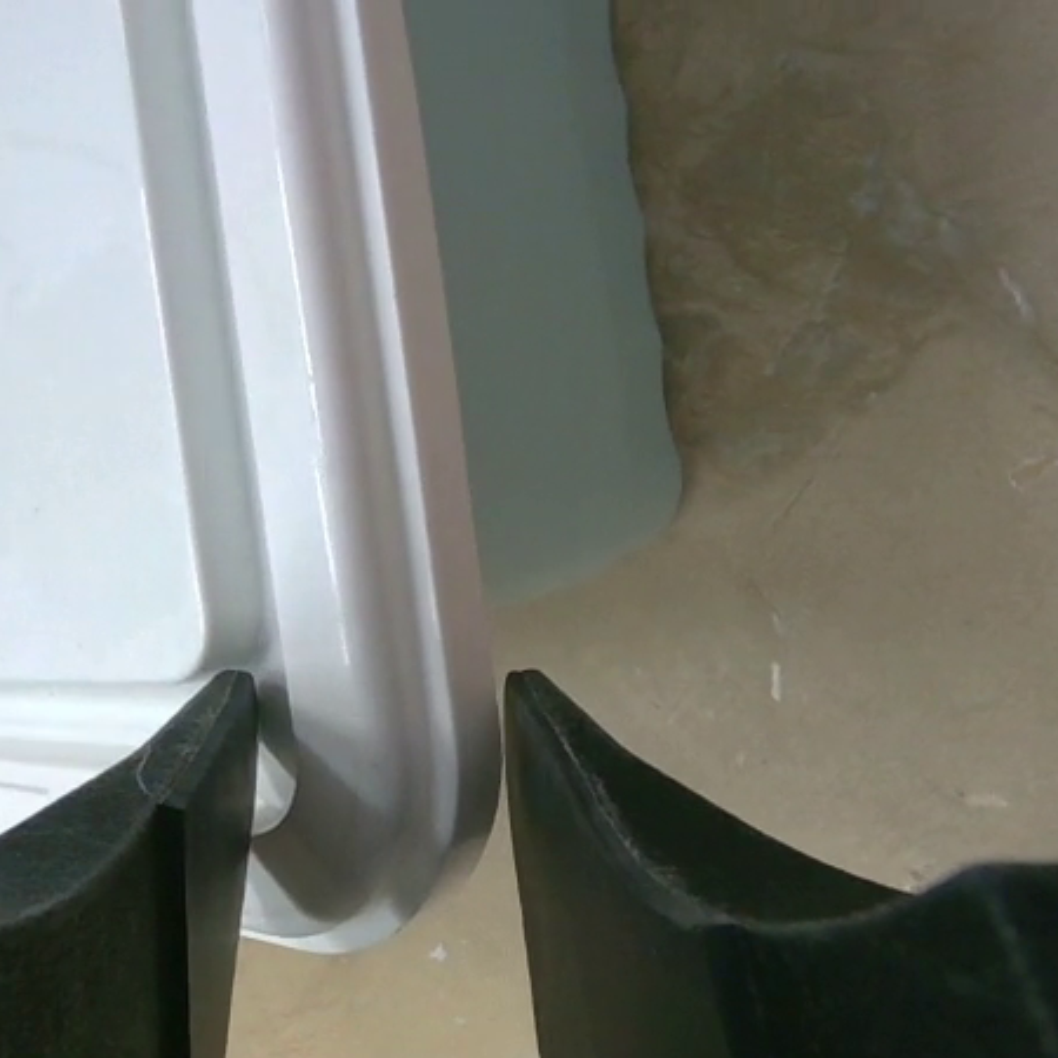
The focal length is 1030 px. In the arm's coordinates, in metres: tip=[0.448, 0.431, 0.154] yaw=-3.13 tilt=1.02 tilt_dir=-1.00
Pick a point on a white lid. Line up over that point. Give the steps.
White lid: pixel (99, 471)
Where the gripper would land: (381, 685)
Offset right in the image ≈ -0.039 m
Offset up in the image ≈ 0.031 m
Image right, in the arm's axes = (cos(yaw), sin(yaw)) = (cos(-3.13), sin(-3.13)) = (-1.000, -0.012)
Image up, in the arm's axes = (-sin(yaw), cos(yaw)) = (0.012, -1.000)
Move = offset right × image right + offset up × image up = -0.039 × (-1.000, -0.012) + 0.031 × (0.012, -1.000) = (0.039, -0.031) m
Target = tip + move = (0.448, 0.431) + (0.039, -0.031) = (0.487, 0.400) m
Length of the move = √(0.039² + (-0.031)²) = 0.050 m
Lined up to begin with (within 0.02 m)? 0.050 ≥ 0.02, so no
